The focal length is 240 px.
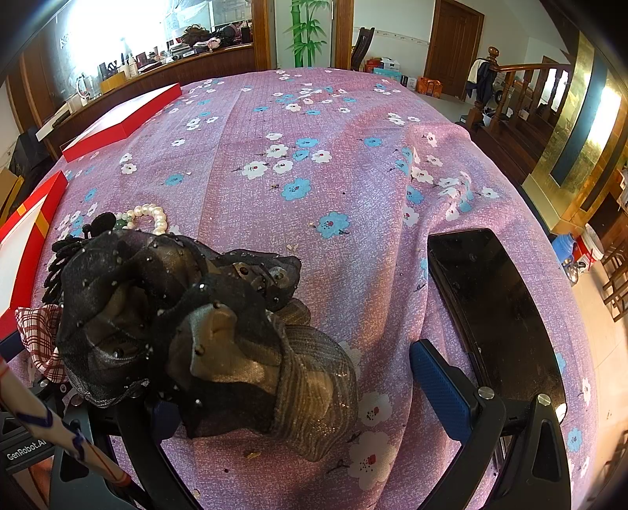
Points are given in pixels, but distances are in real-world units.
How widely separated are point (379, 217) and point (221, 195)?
0.400 feet

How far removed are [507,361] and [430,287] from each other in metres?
0.07

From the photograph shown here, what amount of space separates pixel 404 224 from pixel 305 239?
71 millimetres

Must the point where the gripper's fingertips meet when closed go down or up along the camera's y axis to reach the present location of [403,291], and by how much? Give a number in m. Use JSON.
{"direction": "up", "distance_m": 0.026}

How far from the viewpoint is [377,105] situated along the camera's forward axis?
0.30m

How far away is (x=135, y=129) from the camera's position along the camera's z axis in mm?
302

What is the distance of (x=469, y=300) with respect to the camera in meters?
0.12

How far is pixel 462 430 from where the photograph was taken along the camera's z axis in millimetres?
54

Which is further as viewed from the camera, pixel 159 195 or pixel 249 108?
pixel 249 108

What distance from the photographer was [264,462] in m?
0.08

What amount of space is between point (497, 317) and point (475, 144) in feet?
0.93

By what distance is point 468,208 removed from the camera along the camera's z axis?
170 millimetres

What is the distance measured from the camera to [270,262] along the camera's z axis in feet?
0.32

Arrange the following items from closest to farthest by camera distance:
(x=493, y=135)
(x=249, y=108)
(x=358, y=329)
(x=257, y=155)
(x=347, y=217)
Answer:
(x=358, y=329)
(x=347, y=217)
(x=257, y=155)
(x=249, y=108)
(x=493, y=135)

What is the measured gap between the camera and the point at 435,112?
0.31m

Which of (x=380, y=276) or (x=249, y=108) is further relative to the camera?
(x=249, y=108)

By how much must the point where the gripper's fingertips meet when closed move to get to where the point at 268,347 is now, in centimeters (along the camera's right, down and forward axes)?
(-1.3, -1.4, -6.2)

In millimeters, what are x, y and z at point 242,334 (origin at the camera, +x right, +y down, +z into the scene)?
(-19, 17, 64)

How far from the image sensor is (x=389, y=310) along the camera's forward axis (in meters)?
0.12

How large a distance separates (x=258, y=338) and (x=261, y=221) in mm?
110

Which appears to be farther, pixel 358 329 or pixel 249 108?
pixel 249 108

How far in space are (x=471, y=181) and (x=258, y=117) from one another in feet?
0.89

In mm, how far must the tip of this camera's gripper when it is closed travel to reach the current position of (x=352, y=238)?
67

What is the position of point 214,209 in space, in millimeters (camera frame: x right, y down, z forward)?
(-72, -47, 169)

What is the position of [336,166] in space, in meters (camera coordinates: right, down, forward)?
(0.023, -0.091, 0.195)

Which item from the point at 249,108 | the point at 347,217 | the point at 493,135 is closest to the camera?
the point at 347,217

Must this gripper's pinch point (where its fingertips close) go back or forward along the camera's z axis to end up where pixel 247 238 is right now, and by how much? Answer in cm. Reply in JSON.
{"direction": "forward", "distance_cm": 2.3}
